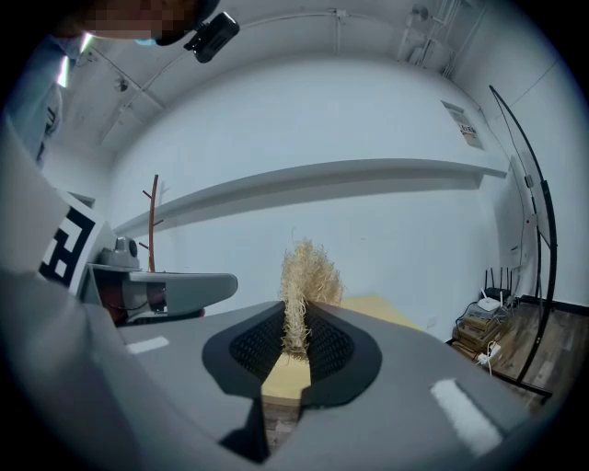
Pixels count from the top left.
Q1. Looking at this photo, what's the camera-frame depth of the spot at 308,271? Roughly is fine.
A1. 11 cm

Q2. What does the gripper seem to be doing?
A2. It seems to be gripping or reaching for a bundle of dry, straw-like material.

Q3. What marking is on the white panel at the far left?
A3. A blocky black-and-white square marker

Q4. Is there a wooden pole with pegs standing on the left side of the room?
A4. Yes, a brown pole with short pegs stands against the wall on the left.

